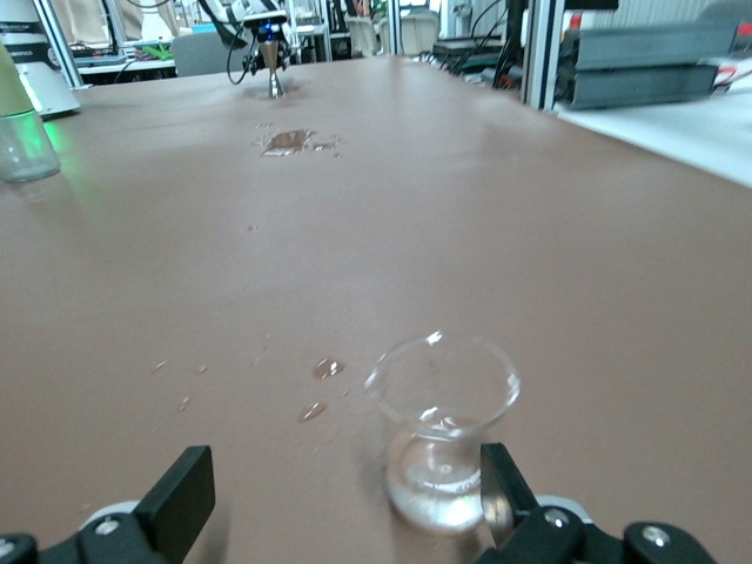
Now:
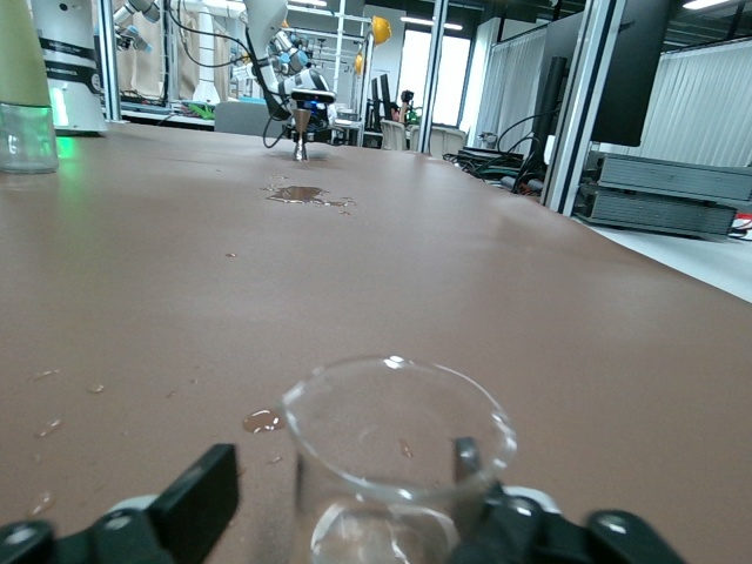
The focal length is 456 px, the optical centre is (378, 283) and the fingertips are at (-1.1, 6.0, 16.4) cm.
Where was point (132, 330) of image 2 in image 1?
[203, 317]
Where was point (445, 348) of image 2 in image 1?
[455, 279]
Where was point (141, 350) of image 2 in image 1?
[218, 332]
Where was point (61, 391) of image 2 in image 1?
[177, 376]
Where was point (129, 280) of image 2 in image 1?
[179, 271]
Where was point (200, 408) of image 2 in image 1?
[279, 368]
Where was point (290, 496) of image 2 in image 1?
[373, 426]
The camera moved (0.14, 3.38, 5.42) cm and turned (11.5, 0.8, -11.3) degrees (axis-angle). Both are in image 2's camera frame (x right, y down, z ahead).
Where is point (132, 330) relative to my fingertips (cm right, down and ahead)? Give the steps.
In image 1: (203, 317)
Lens distortion: small
Corrected for the turn = (203, 317) rotated by (-11.5, -0.8, 11.3) degrees = (178, 374)
Shift in x = 178 − 132 = 46 px
Pixels from centre = 178 − 378 = -200 px
Depth = (focal length × move right − pixels from centre × move ahead) ÷ shift = (456 × 0.14 − (-200) × 5.42) ÷ 46 = (63.84 − (-1084)) ÷ 46 = 1147.84 ÷ 46 = 25.0 cm
Right of the camera = (x − centre x) × depth ÷ focal length = (132 − 378) × 25.0 ÷ 456 = -13.5 cm
Down from the camera = (y − centre y) × depth ÷ focal length = (330 − 283) × 25.0 ÷ 456 = 2.6 cm
From the fingertips = (right, down, depth) − fingertips = (-13.5, 2.6, 25.0) − (-1.1, 6.0, 16.4) = (-12.4, -3.4, 8.6) cm
Would closing now pinch that exact spot? no
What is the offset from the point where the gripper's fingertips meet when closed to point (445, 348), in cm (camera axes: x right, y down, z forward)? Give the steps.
In image 1: (455, 279)
Lens distortion: small
Corrected for the turn = (455, 279) rotated by (-11.5, -0.8, 11.3) degrees = (440, 386)
Shift in y = 386 − 348 = 38 px
Pixels from centre = 386 − 283 = 103 px
Depth = (focal length × move down − pixels from centre × move ahead) ÷ shift = (456 × 3.38 − 103 × 5.42) ÷ 38 = (1541.28 − 558.26) ÷ 38 = 983.02 ÷ 38 = 25.9 cm
Right of the camera = (x − centre x) × depth ÷ focal length = (445 − 378) × 25.9 ÷ 456 = 3.8 cm
Down from the camera = (y − centre y) × depth ÷ focal length = (348 − 283) × 25.9 ÷ 456 = 3.7 cm
From the fingertips = (right, down, depth) − fingertips = (3.8, 3.7, 25.9) − (-1.1, 6.0, 16.4) = (4.9, -2.3, 9.5) cm
Would closing now pinch that exact spot? no
